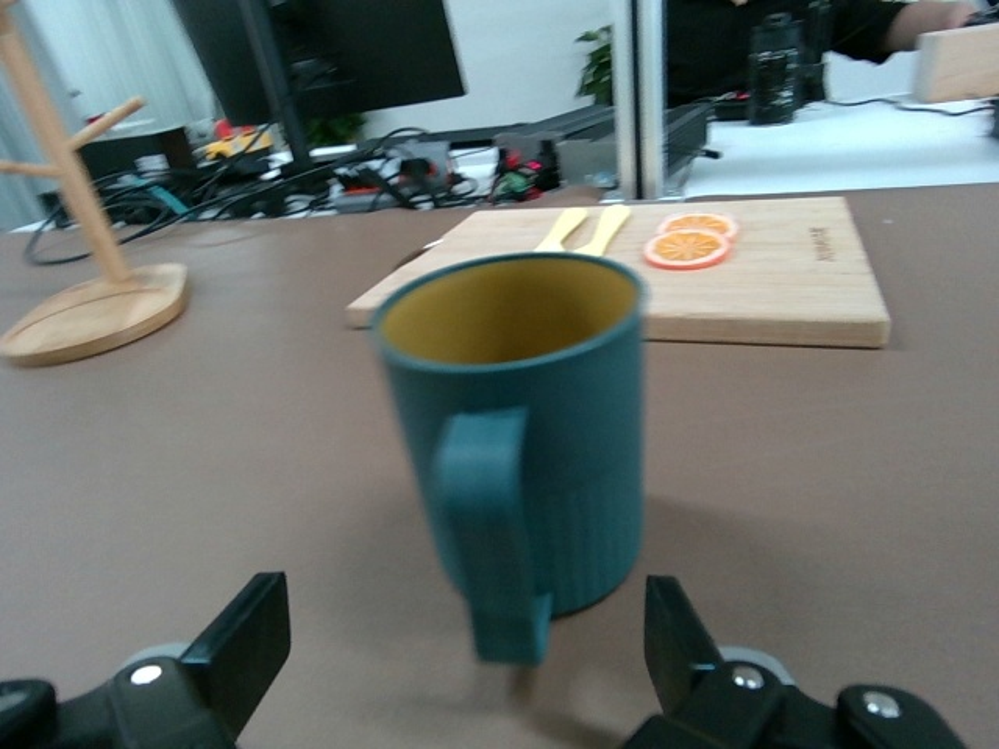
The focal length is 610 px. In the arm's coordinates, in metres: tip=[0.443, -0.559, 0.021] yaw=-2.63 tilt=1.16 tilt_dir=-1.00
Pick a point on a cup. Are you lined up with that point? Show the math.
Cup: pixel (517, 436)
Spot straight below the gripper: (466, 609)
Offset right in the image ≈ 0.020 m
Offset up in the image ≈ 0.009 m
Image right, in the arm's axes = (cos(yaw), sin(yaw)) = (cos(-2.63), sin(-2.63)) = (-0.872, -0.490)
Image up, in the arm's axes = (-sin(yaw), cos(yaw)) = (0.490, -0.872)
Move = offset right × image right + offset up × image up = 0.020 × (-0.872, -0.490) + 0.009 × (0.490, -0.872) = (-0.013, -0.018) m
Target = tip + move = (0.443, -0.559) + (-0.013, -0.018) = (0.430, -0.577) m
Distance to move = √((-0.013)² + (-0.018)²) = 0.022 m
Lined up (within 0.02 m)? 0.022 ≥ 0.02, so no
